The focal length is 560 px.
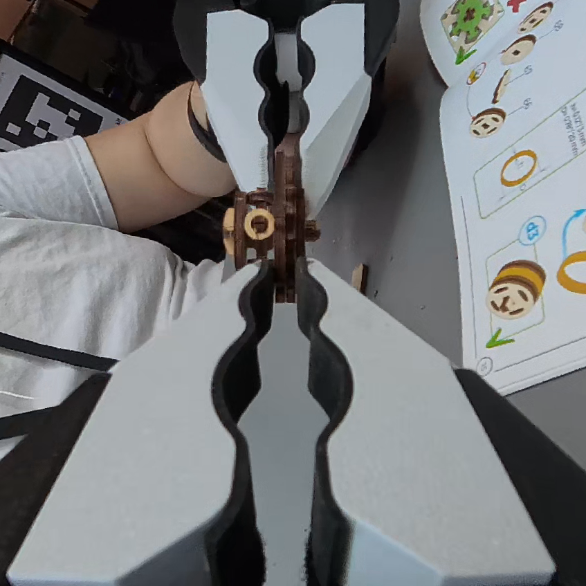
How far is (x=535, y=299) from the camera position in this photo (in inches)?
6.49

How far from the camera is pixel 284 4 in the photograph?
23.7 centimetres

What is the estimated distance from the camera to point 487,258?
0.621 feet

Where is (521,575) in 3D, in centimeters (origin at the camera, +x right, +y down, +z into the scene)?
(2.6, 3.3, 6.3)

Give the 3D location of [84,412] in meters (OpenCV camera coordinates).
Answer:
(-0.033, 0.019, 0.086)

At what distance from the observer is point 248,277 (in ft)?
0.407

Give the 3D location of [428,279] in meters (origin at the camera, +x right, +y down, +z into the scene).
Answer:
(0.052, -0.005, 0.215)

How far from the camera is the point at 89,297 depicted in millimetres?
450

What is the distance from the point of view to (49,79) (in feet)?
3.346

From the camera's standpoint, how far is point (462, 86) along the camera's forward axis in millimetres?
237

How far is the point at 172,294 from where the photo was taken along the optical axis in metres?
0.493

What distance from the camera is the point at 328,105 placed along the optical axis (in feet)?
0.645
